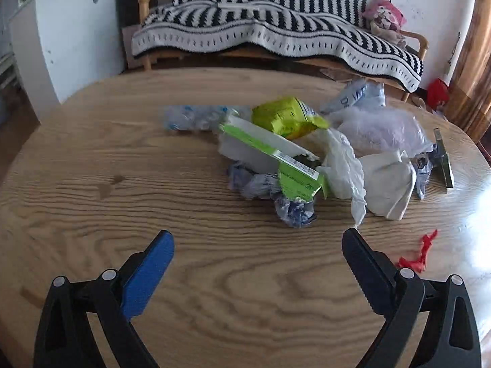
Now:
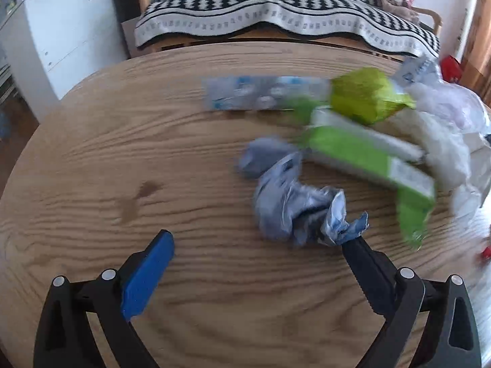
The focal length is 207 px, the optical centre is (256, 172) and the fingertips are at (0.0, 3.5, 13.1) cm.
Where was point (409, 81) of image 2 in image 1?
[344, 105]
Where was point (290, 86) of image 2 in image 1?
[221, 113]
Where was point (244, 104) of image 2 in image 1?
[189, 125]
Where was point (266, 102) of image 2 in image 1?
[204, 125]
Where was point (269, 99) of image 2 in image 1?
[206, 122]
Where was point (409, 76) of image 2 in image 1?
[345, 100]
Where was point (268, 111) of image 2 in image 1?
[208, 131]
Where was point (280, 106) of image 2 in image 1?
[213, 128]
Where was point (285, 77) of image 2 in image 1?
[220, 106]
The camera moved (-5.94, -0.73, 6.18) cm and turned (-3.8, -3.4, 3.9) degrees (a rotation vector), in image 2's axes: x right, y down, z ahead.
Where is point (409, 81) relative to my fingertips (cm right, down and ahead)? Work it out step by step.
Same point in image 1: (344, 105)
Lens distortion: too large to triangulate
Depth by eye ≈ 19.3 cm
Right of the camera ≈ 19.8 cm
Down from the camera ≈ -11.7 cm
Offset = (right, down, depth) - fingertips = (19.8, -11.7, 19.3) - (0.0, 3.5, 13.1) = (19.8, -15.2, 6.2) cm
Between the fingers? no
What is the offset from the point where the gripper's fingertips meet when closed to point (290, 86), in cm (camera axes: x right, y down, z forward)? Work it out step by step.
Same point in image 1: (221, 113)
Lens distortion: small
Without the rotation = (221, 113) rotated by (3.8, 3.4, -3.9) degrees = (228, 101)
Disparity in x = 228 - 290 = -62 px
Pixels from centre = 228 - 256 = -28 px
Depth = (focal length · move right - pixels from centre · move ahead) / disparity = (207 · (-5.94) - (-28) · 6.18) / (-62) = (-1229.58 - (-173.04)) / (-62) = -1056.54 / (-62) = 17.0 cm
Right of the camera ≈ 3.1 cm
Down from the camera ≈ -7.6 cm
Offset = (right, down, depth) - fingertips = (3.1, -7.6, 17.0) - (0.0, 3.5, 13.1) = (3.1, -11.1, 3.9) cm
Between the fingers? no
